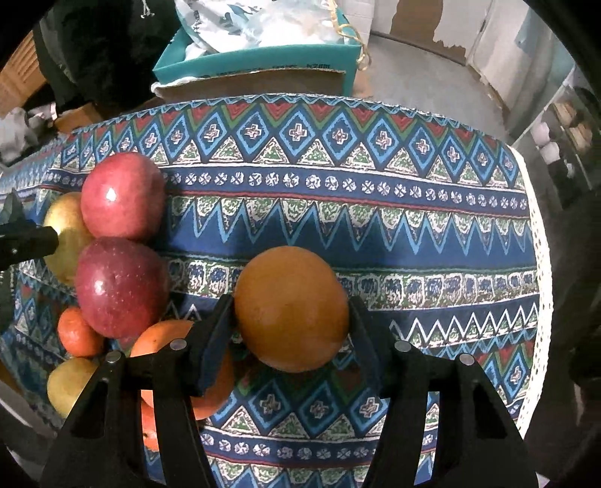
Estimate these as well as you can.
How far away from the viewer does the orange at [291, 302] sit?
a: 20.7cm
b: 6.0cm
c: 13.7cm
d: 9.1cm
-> d
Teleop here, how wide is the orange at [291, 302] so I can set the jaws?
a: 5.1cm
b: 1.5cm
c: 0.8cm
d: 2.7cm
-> a
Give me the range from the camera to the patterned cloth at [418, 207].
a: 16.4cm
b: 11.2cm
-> a
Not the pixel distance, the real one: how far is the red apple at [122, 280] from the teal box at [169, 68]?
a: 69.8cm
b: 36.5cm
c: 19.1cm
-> b
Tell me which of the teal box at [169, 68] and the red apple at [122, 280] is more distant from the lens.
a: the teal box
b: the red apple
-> a
